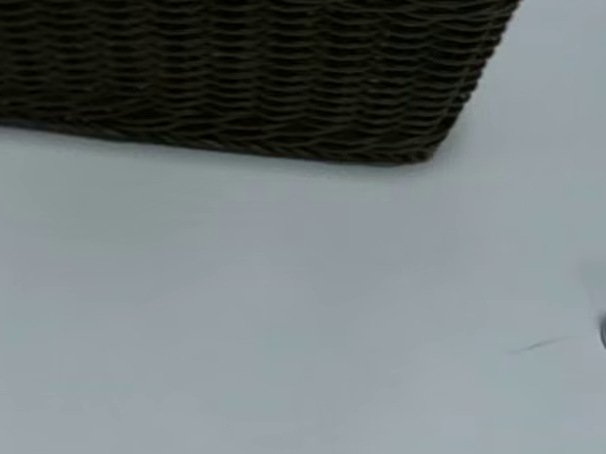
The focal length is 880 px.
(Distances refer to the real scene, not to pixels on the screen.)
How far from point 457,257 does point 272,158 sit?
3.87 inches

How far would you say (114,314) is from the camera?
296mm

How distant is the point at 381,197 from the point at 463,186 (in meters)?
0.04

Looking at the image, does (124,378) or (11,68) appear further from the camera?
(11,68)

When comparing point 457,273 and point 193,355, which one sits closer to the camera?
point 193,355

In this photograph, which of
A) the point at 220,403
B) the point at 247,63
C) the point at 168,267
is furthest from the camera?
the point at 247,63

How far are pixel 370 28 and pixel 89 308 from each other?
146mm

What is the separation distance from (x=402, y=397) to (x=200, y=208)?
12.4 centimetres

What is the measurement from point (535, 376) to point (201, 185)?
157 millimetres

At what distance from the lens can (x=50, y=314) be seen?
293 millimetres

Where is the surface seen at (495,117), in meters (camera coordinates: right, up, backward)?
(0.092, 0.052, -0.442)

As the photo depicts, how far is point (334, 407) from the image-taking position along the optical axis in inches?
10.59

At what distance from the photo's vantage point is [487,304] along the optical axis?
31.9 centimetres

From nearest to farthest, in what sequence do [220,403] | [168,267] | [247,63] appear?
[220,403], [168,267], [247,63]

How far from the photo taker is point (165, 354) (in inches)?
11.08

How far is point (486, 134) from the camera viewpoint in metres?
0.43

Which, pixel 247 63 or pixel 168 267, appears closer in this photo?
pixel 168 267

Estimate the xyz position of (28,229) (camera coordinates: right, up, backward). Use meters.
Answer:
(-0.107, -0.001, -0.332)

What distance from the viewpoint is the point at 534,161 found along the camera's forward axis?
1.342 feet

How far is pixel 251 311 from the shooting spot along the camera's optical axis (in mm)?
304

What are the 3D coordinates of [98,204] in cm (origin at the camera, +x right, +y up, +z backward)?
(-8.3, 0.9, -35.1)

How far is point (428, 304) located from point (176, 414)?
104 mm

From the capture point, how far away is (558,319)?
0.32m
